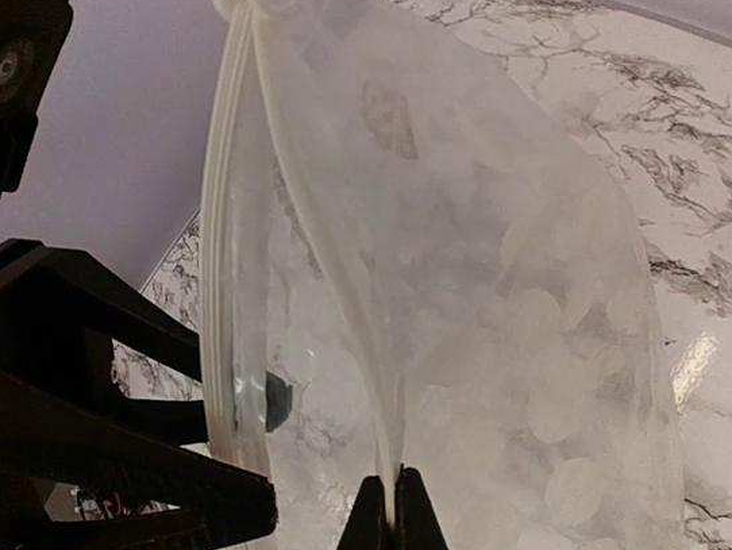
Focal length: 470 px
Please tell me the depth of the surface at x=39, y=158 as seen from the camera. Close to 465 millimeters.
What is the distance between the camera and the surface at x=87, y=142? Close to 497 millimeters.
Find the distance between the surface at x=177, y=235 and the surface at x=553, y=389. Close to 512 millimeters.
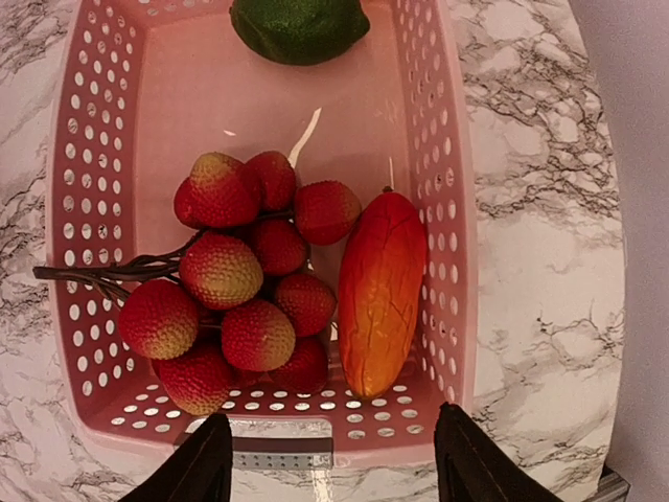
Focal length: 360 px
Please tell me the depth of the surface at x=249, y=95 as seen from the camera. Close to 226 millimeters.
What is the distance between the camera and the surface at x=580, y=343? Close to 229 millimeters.
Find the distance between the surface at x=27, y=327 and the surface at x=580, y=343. Close to 462 millimeters.
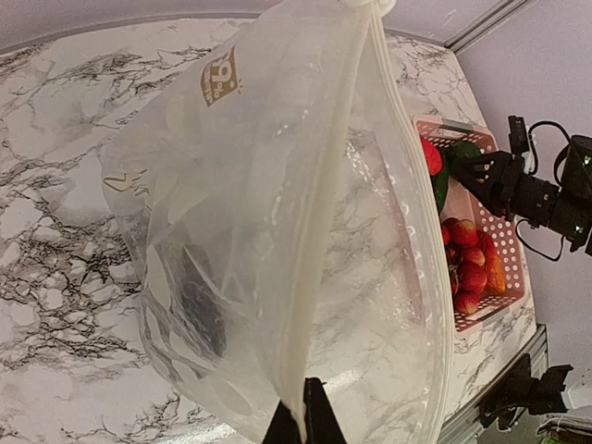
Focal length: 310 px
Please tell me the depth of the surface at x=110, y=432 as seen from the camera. Close to 240 millimeters.
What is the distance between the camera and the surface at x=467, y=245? Close to 398 millimeters.
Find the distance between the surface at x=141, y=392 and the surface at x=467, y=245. Close to 446 millimeters.
